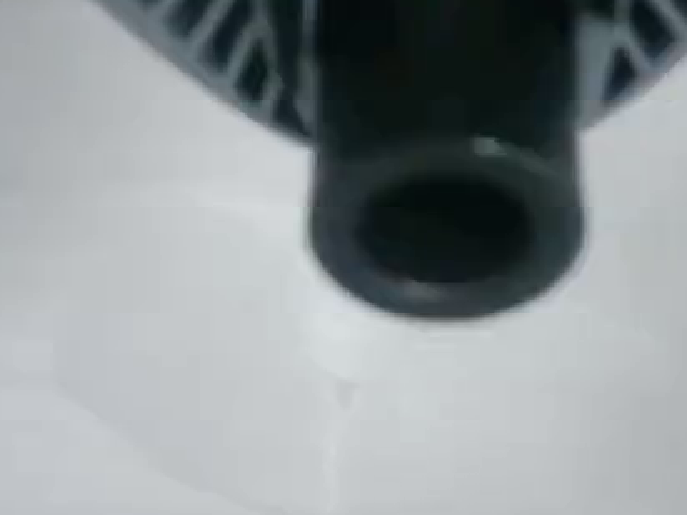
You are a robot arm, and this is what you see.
Estimate, in the real 3D scene, the distance from point <504, 39> to point <494, 0>. 0.3cm.
distance camera point <474, 77> 5.6cm.
What is the direct line distance between point <497, 15> and point <474, 77>? 0.6cm.
What's the camera's distance to point <494, 0>? 5.8cm.
How far from the camera would you say point <512, 37> is? 5.8cm.
What's the distance to point <504, 39> from the camera position? 5.8cm.
In this picture, how far from the camera is point <497, 15>? 5.8cm.
